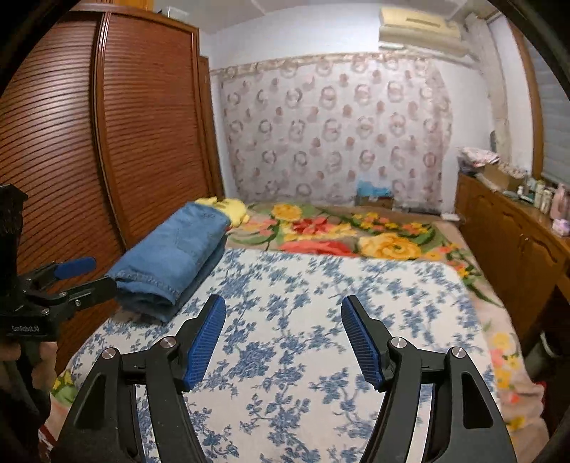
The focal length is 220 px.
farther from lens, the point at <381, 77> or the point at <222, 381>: The point at <381, 77>.
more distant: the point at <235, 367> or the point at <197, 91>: The point at <197, 91>.
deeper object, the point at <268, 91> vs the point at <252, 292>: The point at <268, 91>.
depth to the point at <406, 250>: 35.8 inches.
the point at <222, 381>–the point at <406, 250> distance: 37.5 inches.
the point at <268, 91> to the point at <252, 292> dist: 80.6 inches.
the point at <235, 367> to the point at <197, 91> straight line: 55.0 inches.
